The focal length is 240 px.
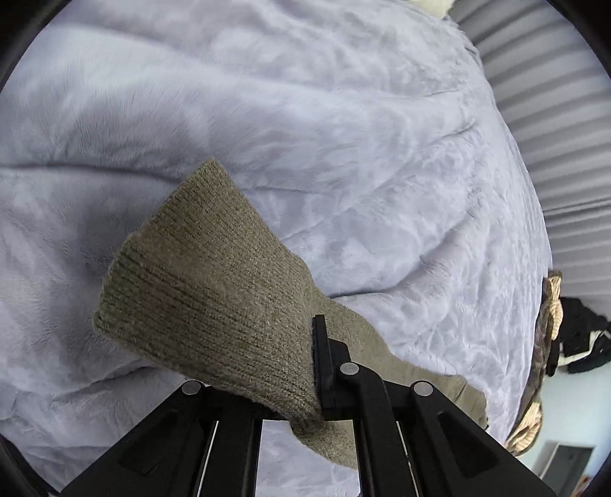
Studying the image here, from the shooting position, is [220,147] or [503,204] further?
[503,204]

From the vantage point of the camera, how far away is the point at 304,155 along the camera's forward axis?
149mm

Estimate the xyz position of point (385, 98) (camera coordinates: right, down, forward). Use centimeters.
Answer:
(8.4, -17.6, 20.1)

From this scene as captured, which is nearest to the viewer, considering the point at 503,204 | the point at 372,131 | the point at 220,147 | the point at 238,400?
the point at 238,400

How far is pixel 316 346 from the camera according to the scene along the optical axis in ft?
0.307

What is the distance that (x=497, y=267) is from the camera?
404 millimetres

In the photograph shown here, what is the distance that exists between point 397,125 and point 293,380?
25.7cm

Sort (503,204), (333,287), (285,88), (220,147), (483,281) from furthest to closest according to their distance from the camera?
(503,204) > (483,281) > (333,287) > (285,88) > (220,147)

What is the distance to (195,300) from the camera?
0.059 metres

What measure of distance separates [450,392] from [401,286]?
241mm

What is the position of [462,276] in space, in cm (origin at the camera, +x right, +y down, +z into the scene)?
(25.1, 2.6, 32.4)

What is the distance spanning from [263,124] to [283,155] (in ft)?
0.079

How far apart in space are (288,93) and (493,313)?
0.536 metres

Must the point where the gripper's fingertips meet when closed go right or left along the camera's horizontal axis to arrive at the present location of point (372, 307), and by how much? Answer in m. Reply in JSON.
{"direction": "right", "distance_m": 0.062}

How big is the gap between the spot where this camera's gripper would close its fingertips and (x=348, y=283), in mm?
110

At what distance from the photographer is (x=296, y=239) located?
0.220 m

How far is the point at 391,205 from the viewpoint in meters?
0.278

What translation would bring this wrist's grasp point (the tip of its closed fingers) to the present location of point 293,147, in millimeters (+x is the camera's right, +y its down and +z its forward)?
(-9, -107, 8)

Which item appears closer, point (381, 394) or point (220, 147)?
point (381, 394)

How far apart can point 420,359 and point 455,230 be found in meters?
0.197

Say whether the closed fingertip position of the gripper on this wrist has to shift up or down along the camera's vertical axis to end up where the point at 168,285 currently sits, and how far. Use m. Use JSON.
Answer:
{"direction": "up", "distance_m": 0.028}

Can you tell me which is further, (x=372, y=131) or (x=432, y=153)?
(x=432, y=153)

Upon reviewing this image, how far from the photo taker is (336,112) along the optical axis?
0.153m

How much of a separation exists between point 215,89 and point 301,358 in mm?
152

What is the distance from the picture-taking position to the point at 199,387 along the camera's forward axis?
2.53 inches

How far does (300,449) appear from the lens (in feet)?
0.619

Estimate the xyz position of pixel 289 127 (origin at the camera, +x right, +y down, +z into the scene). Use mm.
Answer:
(-12, -83, 132)
